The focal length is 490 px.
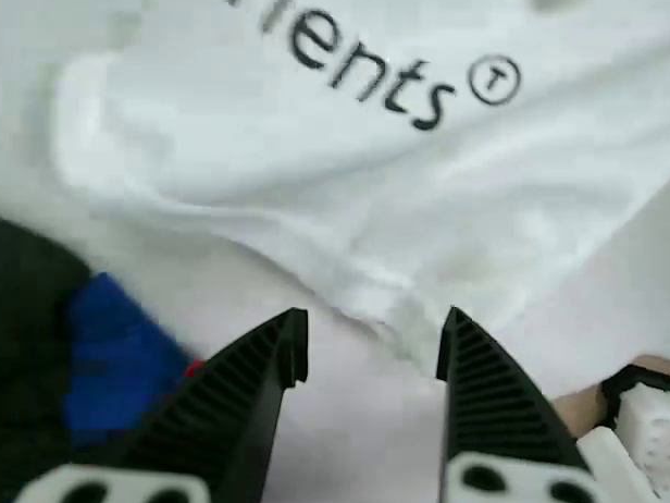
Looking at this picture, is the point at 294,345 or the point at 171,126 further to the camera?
the point at 171,126

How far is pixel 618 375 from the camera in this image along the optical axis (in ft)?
0.698

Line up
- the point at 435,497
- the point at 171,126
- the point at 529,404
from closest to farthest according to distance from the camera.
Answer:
the point at 529,404
the point at 171,126
the point at 435,497

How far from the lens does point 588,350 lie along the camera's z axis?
0.205 m

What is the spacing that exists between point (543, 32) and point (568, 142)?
0.036 m

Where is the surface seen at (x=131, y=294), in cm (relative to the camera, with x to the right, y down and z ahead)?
(-7.5, 1.6, 18.2)

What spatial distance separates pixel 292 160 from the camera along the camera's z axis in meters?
0.156

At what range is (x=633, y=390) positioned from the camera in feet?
0.696

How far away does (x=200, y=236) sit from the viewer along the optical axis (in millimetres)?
173

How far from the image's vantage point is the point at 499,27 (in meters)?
0.148

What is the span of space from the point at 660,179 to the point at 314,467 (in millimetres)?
183

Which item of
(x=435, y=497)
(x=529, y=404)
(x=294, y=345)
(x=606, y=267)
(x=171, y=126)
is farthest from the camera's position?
(x=435, y=497)

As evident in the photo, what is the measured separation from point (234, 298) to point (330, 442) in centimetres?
8.4

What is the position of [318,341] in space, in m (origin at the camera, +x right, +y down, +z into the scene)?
(-0.007, 0.036, 0.196)

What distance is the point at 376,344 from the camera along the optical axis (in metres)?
0.198

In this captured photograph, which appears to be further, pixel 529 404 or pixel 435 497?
pixel 435 497

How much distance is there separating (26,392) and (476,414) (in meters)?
0.159

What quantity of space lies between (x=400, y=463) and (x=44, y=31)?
21.7 centimetres

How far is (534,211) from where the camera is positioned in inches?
6.60

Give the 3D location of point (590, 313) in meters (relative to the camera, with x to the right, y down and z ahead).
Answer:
(0.102, 0.024, 0.197)

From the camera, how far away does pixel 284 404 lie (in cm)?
20.9

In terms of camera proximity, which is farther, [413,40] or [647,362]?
[647,362]

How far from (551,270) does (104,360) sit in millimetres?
165
